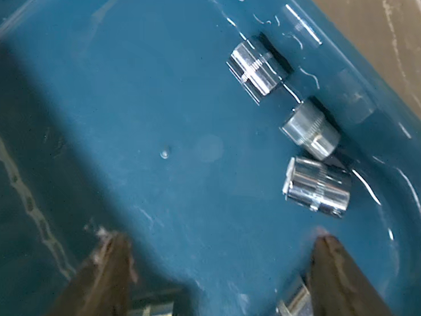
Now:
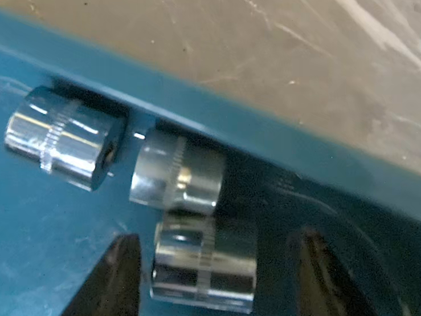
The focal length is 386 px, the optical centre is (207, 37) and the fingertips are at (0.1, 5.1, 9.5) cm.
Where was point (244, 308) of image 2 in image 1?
[337, 212]
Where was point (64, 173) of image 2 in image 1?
[250, 86]
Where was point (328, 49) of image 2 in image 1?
out of view
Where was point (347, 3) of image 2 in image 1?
out of view
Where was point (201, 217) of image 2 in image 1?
[318, 161]
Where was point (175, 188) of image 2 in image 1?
[310, 138]
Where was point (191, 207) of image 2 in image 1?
[313, 152]
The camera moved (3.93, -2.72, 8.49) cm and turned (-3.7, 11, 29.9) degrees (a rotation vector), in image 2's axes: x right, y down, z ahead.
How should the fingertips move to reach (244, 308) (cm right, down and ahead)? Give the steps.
In image 1: (337, 212)
Lens distortion: small
Without the rotation = (337, 212) rotated by (3.7, -11, -29.9) degrees = (317, 112)
Parallax in y = 112 - 308 = -196 px
Pixels from centre = 112 - 37 = 75 px
Depth = (focal length · move down - pixels from centre · move ahead) / parallax = (386 · (-2.72) - 75 · 8.49) / (-196) = (-1049.92 - 636.75) / (-196) = -1686.67 / (-196) = 8.6 cm
Right of the camera ≈ 0.8 cm
Down from the camera ≈ 5.7 cm
From the fingertips = (right, down, depth) - fingertips = (0.8, 5.7, 8.6) - (0.1, 5.1, 9.5) = (0.7, 0.6, -0.9) cm
Between the fingers? yes
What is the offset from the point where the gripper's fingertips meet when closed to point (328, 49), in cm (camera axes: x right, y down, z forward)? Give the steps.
In image 1: out of view, so can't triangulate
Depth by eye ≈ 12.2 cm
Right of the camera = (x - centre x) · depth / focal length = (328 - 207) · 12.2 / 386 = 3.8 cm
Down from the camera = (y - centre y) · depth / focal length = (49 - 37) · 12.2 / 386 = 0.4 cm
From the fingertips = (right, down, depth) - fingertips = (3.8, 0.4, 12.2) - (0.1, 5.1, 9.5) = (3.7, -4.7, 2.7) cm
Between the fingers? no
